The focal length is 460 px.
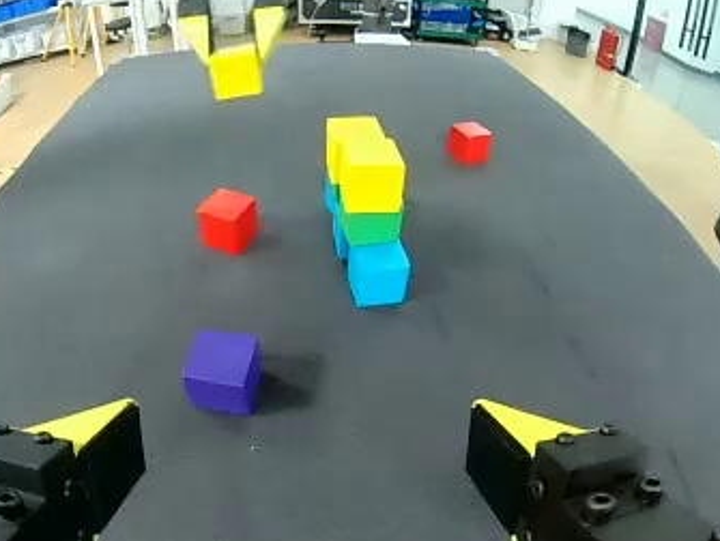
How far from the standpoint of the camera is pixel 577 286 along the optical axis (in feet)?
0.985

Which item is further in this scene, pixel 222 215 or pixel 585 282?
pixel 585 282

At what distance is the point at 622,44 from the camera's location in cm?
364.8

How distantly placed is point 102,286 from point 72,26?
425.4 centimetres

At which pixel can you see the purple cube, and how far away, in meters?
[224, 368], 0.198 meters

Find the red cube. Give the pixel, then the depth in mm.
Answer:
(226,220), 281 mm

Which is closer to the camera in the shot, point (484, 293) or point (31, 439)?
point (31, 439)

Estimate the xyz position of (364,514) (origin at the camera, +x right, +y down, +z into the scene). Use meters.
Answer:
(0.004, 0.108, 0.181)

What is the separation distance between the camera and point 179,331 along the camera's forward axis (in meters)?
0.247

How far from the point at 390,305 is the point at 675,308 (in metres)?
0.227

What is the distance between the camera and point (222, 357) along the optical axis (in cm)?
20.2

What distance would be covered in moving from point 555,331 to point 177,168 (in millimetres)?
337

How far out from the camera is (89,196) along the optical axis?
1.117ft

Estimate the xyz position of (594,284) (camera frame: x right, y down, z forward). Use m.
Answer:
(0.173, 0.012, 0.303)

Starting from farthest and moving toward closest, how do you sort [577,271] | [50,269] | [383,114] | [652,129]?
1. [652,129]
2. [383,114]
3. [577,271]
4. [50,269]

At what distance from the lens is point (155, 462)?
0.186 meters

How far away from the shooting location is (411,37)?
353.7 centimetres

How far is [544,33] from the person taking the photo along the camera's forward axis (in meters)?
4.149

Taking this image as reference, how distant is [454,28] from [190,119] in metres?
3.911
